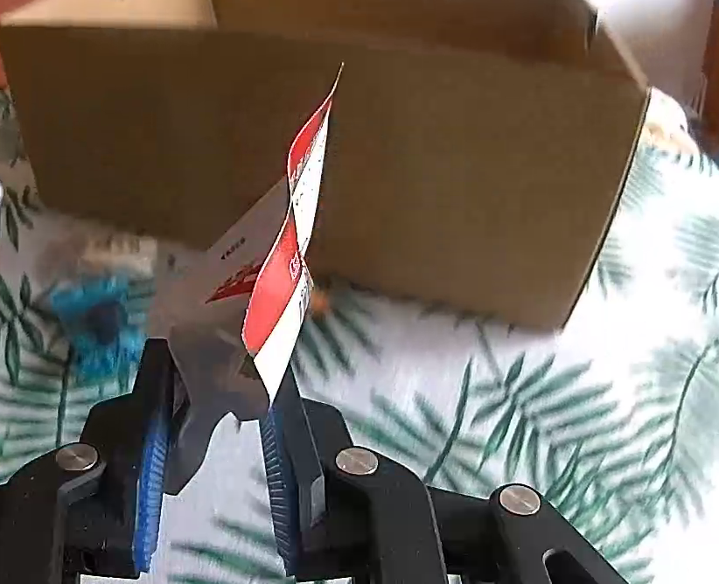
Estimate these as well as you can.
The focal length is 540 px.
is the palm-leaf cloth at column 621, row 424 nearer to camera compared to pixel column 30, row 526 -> no
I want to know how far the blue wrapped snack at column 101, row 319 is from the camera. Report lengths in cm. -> about 21 cm
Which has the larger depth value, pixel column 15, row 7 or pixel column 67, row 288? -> pixel column 15, row 7
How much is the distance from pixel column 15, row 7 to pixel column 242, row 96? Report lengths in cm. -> about 106 cm
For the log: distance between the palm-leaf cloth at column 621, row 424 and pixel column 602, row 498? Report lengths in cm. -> about 4 cm
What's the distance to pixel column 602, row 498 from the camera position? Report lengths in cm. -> about 19 cm
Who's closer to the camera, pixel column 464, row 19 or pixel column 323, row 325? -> pixel column 323, row 325
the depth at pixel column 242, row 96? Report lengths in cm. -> about 20 cm
